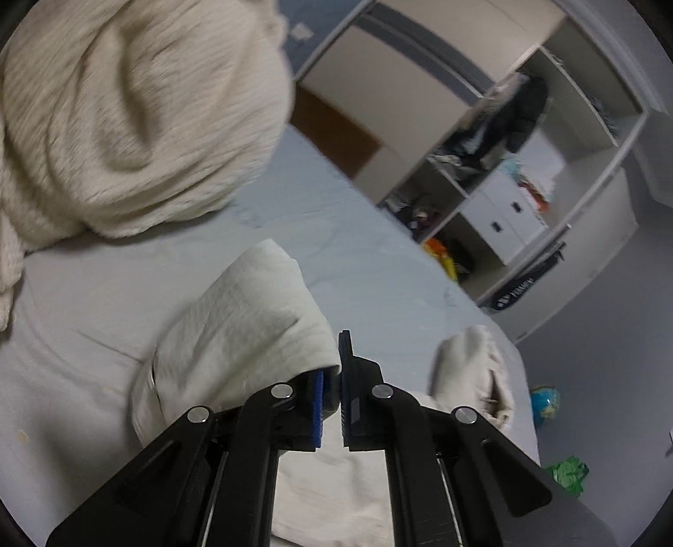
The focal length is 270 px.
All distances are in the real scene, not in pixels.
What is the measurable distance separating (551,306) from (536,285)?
0.405 metres

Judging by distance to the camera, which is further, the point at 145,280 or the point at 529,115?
the point at 529,115

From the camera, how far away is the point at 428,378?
51.4cm

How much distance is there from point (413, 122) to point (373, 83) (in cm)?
34.1

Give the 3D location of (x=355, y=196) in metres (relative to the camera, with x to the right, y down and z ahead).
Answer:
(0.068, -0.283, 0.956)

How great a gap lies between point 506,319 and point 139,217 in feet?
8.387

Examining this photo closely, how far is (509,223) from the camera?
1412 millimetres

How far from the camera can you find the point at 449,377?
446 millimetres

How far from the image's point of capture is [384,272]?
709 mm

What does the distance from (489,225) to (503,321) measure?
3.543 ft

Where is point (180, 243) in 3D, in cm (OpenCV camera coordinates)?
(-23.0, -4.5, 34.7)

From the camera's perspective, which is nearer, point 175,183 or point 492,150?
point 175,183

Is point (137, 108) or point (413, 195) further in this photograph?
point (413, 195)

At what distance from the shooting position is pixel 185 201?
0.315 meters

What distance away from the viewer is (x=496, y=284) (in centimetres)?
150.1

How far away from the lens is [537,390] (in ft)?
4.296

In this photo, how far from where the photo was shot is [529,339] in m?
2.120

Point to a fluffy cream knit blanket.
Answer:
[115,110]
